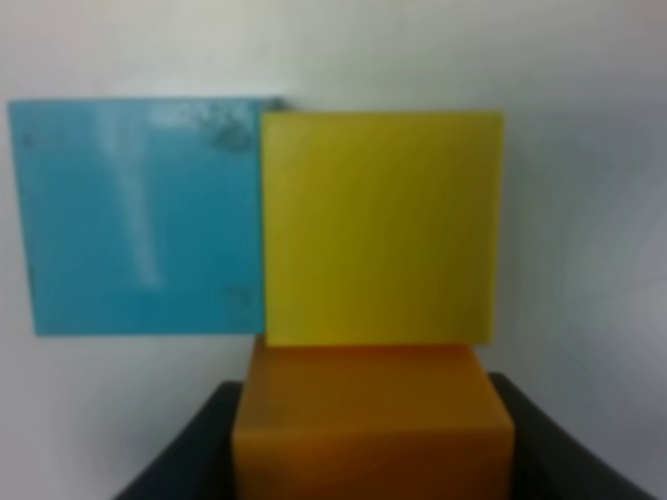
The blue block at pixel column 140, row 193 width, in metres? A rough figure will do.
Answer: Looks like 0.05 m.
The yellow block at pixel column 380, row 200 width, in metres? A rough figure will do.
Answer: Looks like 0.04 m.
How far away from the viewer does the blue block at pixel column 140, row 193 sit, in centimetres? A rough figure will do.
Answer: 12 cm or so.
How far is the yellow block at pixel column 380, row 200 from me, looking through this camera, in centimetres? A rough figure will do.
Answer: Depth: 12 cm.
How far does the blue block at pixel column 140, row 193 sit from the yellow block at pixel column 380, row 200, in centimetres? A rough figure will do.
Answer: I'd say 5 cm.
